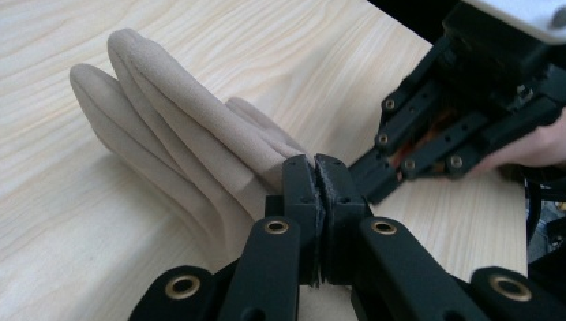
Let me know the depth of point [561, 138].
~0.180 metres.
What is the depth value of point [139, 286]?
~0.138 metres.
If you measured straight from point [139, 286] to point [192, 220] with a ruler, what would you get?
~0.038 metres.
Estimate the distance from the camera to point [90, 223].
~0.144 metres.
What's the depth of point [66, 260] in this frame?
~0.134 metres.
I'm checking: point [457, 209] further than 0.47 metres from the camera? Return a boolean.
False
What's the depth to point [111, 275]?
~0.136 metres.
What depth would a depth sensor at the camera report for point [192, 220]?
~0.156 metres.
